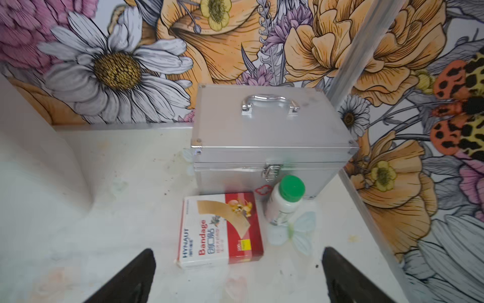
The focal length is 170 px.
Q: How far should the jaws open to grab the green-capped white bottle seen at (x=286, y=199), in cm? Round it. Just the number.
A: 5
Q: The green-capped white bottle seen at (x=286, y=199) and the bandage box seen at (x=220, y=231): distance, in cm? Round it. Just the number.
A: 12
